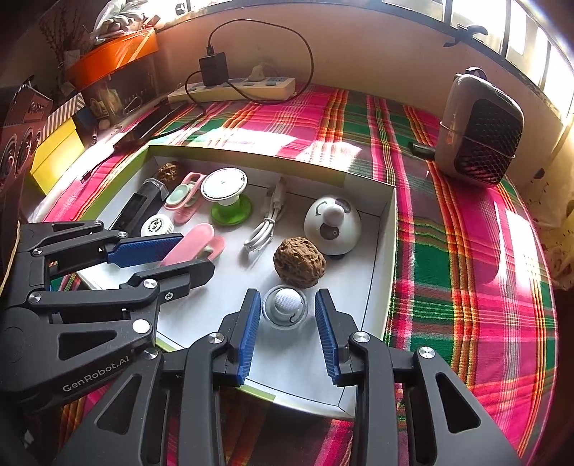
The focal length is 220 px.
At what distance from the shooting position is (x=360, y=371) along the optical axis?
6.5cm

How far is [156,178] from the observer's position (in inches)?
6.97

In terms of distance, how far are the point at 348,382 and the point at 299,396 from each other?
52 millimetres

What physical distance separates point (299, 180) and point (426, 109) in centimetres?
40.0

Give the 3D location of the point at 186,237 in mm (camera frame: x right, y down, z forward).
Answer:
(-64, -2, 132)

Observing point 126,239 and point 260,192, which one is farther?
point 260,192

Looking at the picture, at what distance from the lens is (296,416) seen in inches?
3.74

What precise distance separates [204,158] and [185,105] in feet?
0.868

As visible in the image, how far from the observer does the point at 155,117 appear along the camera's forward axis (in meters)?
0.301

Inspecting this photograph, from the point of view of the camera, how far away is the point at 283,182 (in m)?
0.167

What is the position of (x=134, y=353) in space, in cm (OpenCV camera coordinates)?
(-5.6, 4.2, 6.0)

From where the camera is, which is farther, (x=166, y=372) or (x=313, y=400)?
(x=313, y=400)

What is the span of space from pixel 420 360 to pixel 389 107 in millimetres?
415

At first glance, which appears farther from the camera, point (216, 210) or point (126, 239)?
point (216, 210)

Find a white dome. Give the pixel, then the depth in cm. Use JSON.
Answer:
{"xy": [332, 224], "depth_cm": 14.0}

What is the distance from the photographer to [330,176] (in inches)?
6.10

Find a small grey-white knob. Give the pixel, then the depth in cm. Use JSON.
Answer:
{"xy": [285, 305], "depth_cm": 10.7}

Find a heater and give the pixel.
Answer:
[481,136]

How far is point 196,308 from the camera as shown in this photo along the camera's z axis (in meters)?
0.131

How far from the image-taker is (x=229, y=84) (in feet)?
1.012
